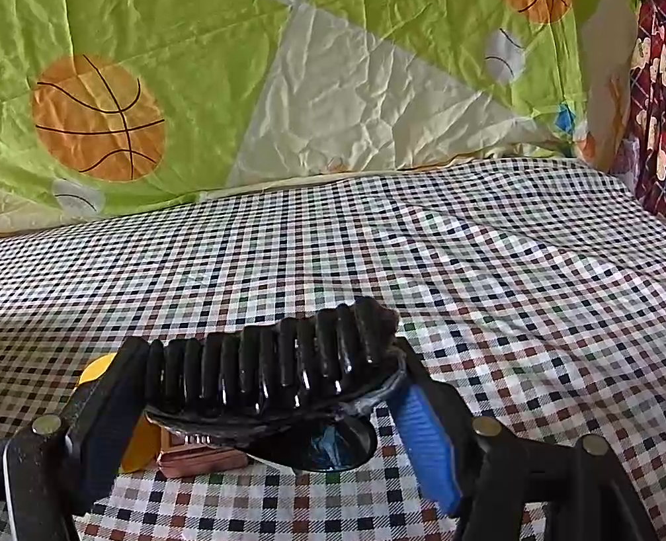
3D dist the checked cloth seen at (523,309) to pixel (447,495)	21.3cm
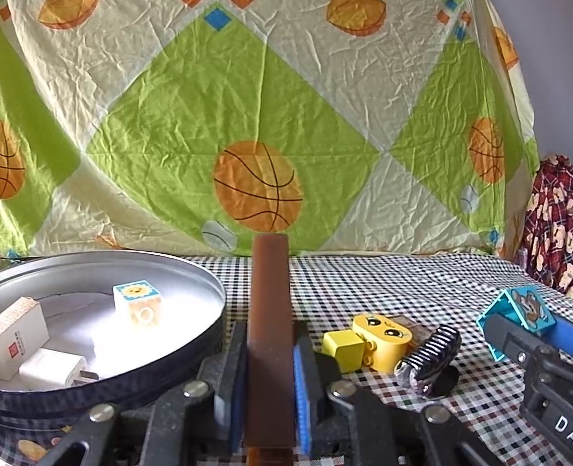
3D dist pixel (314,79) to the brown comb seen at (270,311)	49.5cm
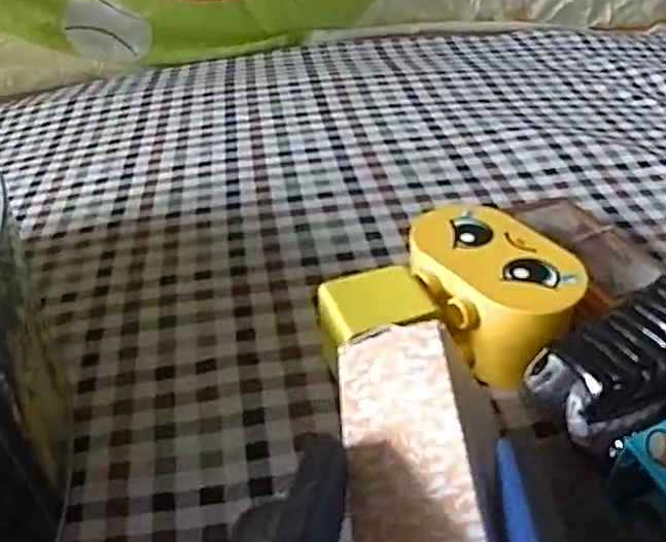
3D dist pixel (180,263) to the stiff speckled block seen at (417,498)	16.2cm
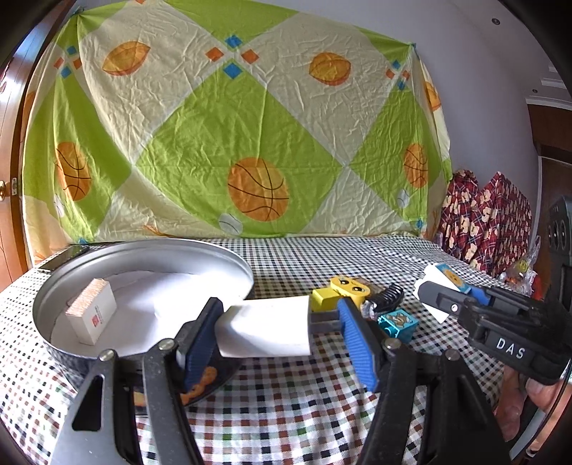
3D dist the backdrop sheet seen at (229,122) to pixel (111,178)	32.7cm
